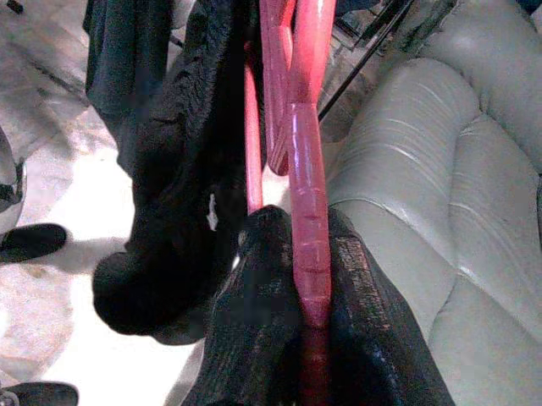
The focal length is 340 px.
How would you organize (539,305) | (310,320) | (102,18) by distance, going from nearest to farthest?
(310,320) → (102,18) → (539,305)

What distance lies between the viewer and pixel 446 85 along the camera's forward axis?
2.550 feet

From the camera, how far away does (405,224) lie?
0.54 m

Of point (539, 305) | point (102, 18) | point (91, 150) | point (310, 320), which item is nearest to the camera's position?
point (310, 320)

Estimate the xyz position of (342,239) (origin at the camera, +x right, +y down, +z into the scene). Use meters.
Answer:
(0.014, 0.008, 0.069)

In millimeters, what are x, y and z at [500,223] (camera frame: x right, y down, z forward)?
(452, 51, 670)

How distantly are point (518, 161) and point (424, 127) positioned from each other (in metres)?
0.32

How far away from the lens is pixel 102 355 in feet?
2.01

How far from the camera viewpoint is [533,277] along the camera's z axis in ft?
2.11

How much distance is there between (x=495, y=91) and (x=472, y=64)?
0.284 feet

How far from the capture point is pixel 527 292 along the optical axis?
2.019 ft

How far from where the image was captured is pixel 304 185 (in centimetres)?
6.3

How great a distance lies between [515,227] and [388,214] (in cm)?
35.3

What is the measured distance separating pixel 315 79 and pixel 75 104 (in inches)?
35.86

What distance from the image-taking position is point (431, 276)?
51.5 centimetres

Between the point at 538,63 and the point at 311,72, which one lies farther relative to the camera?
the point at 538,63

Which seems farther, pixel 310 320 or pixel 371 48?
pixel 371 48

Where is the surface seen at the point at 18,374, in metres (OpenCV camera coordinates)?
(-0.411, 0.287, 0.555)

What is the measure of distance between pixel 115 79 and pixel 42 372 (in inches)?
19.52

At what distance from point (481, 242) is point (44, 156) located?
0.89 metres

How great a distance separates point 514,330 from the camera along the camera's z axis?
56.1 centimetres

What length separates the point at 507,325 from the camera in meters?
0.56
